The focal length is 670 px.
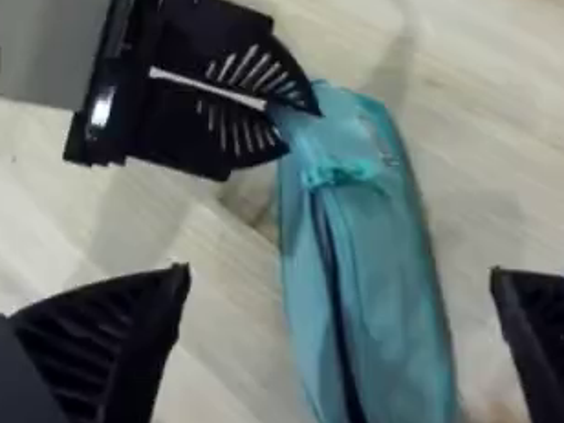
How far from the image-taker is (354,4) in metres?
0.47

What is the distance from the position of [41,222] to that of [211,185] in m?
0.15

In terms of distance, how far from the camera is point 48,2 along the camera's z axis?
0.26m

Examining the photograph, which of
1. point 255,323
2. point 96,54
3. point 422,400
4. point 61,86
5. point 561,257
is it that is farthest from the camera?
point 255,323

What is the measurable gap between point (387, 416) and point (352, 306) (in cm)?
5.6

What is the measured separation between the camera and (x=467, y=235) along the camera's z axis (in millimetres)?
396

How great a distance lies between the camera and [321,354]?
333 mm

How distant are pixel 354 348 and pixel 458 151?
6.10 inches

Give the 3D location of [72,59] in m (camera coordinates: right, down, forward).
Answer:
(-0.085, -0.062, 0.283)

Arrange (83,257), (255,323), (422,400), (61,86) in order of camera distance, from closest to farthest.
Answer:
(61,86) < (422,400) < (255,323) < (83,257)

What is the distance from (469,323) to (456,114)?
131mm

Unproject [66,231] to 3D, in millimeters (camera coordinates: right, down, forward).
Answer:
(-161, 15, 518)

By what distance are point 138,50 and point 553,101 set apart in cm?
24.4

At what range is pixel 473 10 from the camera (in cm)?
43.0

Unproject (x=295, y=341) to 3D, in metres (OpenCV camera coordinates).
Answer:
(0.008, 0.069, 0.354)

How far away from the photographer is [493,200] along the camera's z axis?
0.40 meters

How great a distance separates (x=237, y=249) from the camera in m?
0.46

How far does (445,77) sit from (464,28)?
35mm

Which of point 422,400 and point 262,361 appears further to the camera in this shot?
point 262,361

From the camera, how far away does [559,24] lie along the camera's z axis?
405 millimetres

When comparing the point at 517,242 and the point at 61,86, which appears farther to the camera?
the point at 517,242

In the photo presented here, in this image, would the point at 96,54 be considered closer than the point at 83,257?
Yes

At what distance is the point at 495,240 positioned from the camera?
389 mm
